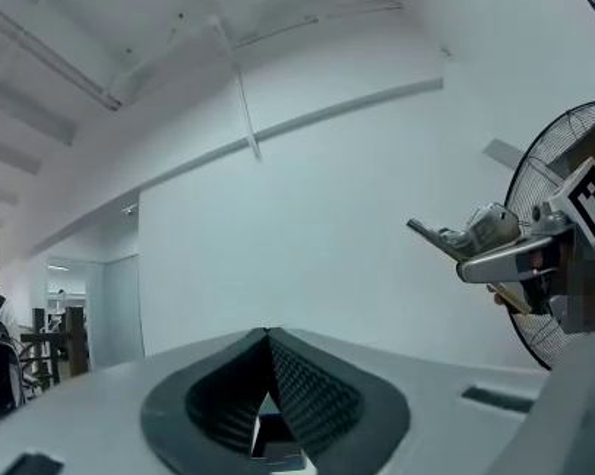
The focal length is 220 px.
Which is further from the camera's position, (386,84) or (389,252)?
(386,84)

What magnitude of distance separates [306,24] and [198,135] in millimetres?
1301

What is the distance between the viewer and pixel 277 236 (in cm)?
117.4

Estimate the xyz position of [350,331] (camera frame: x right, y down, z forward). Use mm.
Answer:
(253, 438, 1009)

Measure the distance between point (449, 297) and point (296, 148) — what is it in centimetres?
112.4

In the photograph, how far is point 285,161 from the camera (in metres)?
1.248

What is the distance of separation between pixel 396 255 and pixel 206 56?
225.8 centimetres

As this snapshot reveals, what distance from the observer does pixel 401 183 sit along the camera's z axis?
43.01 inches

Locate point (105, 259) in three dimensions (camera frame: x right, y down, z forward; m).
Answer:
(-4.175, 0.565, 3.783)

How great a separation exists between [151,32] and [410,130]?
2.311 meters

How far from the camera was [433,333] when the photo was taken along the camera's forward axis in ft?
3.054

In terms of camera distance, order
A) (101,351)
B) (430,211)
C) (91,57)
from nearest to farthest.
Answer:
(430,211) < (91,57) < (101,351)

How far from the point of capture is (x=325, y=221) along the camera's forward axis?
113.5cm

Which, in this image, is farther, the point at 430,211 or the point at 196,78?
the point at 196,78

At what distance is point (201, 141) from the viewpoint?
53.54 inches

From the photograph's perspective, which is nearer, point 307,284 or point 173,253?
point 307,284

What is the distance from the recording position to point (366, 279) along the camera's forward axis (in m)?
1.043

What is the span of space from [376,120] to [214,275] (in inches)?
51.56

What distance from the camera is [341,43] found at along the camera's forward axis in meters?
1.279

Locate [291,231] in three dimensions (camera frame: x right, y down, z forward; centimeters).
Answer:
(-3.0, -3.0, 116.1)

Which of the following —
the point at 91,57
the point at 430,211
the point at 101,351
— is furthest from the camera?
the point at 101,351

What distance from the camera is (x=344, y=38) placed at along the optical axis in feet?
4.203

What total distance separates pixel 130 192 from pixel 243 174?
1.032 metres
